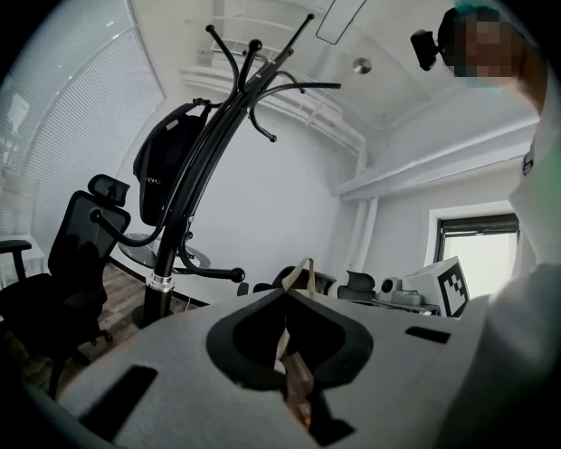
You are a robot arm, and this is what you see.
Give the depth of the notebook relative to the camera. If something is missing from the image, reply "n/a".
n/a
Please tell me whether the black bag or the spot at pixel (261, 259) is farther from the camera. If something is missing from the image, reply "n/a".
the spot at pixel (261, 259)
